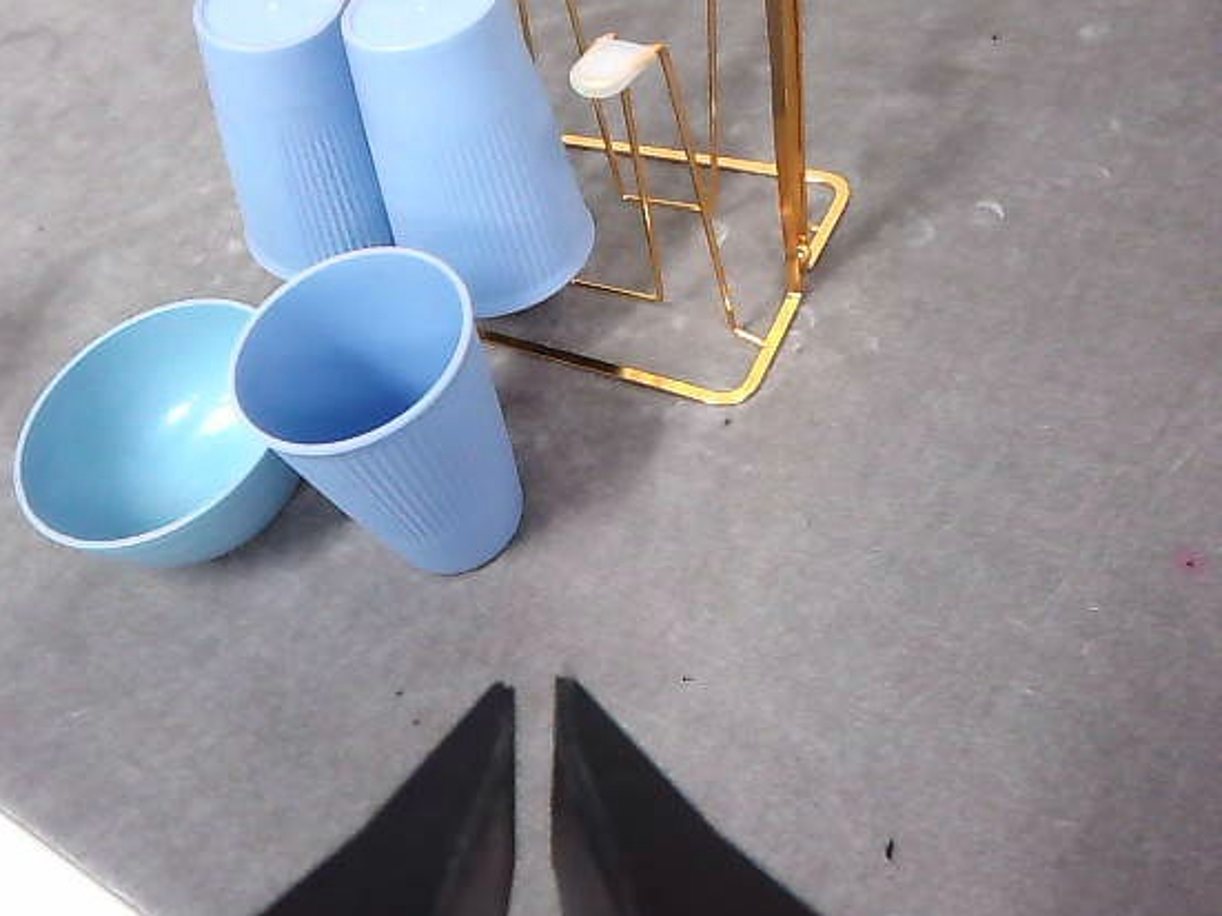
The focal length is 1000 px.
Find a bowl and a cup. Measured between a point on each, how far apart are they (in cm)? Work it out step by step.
Bowl: at (140, 462), depth ~ 43.9 cm
Cup: at (362, 378), depth ~ 36.9 cm
Gap across the image ~ 11.3 cm
Depth gap = 43.9 - 36.9 = 7.0 cm
Straight-line distance = sqrt(gap across the image**2 + depth gap**2) = sqrt(11.3**2 + 7.0**2) = 13.3 cm
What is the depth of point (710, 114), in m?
0.48
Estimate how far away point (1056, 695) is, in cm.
30.6
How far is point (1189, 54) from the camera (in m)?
0.43
